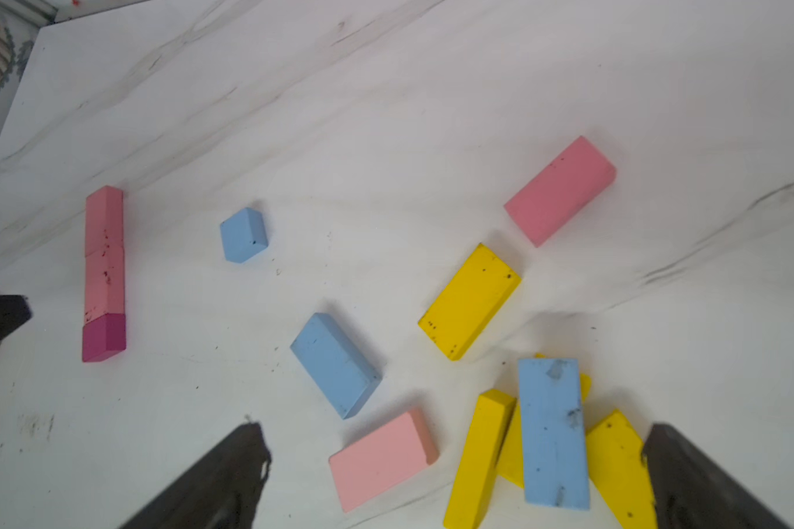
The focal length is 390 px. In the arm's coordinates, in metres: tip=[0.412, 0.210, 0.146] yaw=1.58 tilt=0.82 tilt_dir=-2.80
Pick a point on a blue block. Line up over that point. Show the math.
Blue block: pixel (551, 433)
Where the gripper would land: (524, 405)
Gap right in the image ≈ 0.012 m
Gap up in the image ≈ -0.011 m
Image right, in the arm's axes = (cos(yaw), sin(yaw)) = (cos(1.58), sin(1.58)) = (-0.009, 1.000)
Image up, in the arm's axes = (-sin(yaw), cos(yaw)) = (-1.000, -0.009)
Move = gap right * image right + gap up * image up = 0.012 * (-0.009, 1.000) + (-0.011) * (-1.000, -0.009) = (0.011, 0.012) m
Target = tip + move = (0.412, 0.210) + (0.011, 0.012) = (0.423, 0.222) m
Length of the move = sqrt(0.011^2 + 0.012^2) = 0.016 m
Lined up before moving (within 0.02 m)? 0.016 < 0.02, so yes
